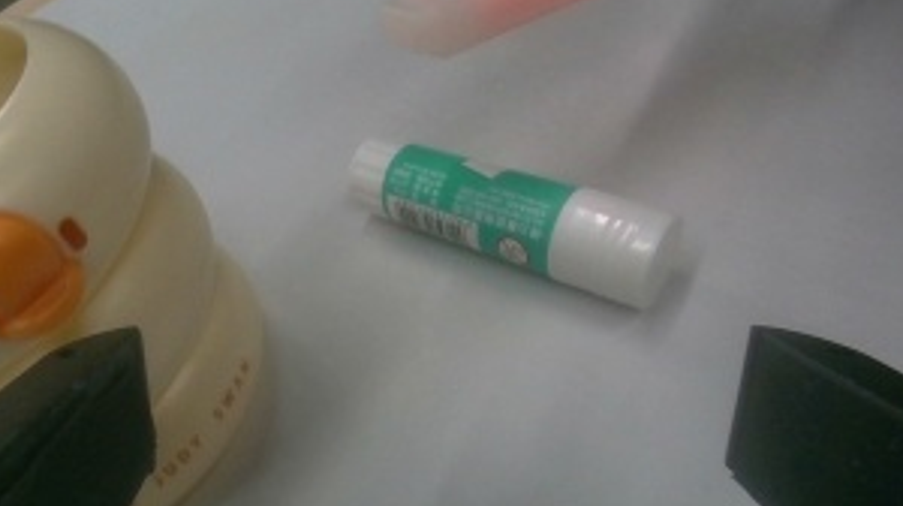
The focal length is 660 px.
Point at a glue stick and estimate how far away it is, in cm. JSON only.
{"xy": [519, 221], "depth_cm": 17.4}
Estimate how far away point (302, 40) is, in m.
0.307
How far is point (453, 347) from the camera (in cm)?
18.2
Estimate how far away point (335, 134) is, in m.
0.255
